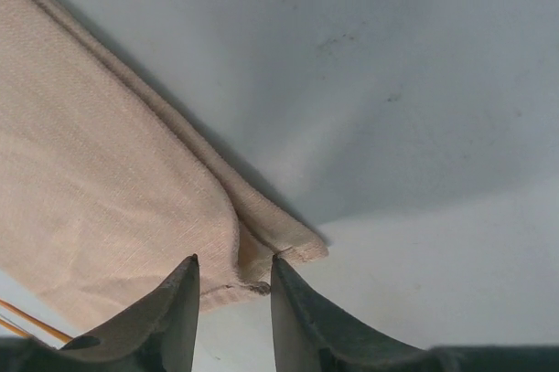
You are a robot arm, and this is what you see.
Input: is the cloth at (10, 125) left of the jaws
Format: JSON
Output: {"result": true}
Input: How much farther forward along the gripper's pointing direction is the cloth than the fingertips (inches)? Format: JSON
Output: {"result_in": 2.8}
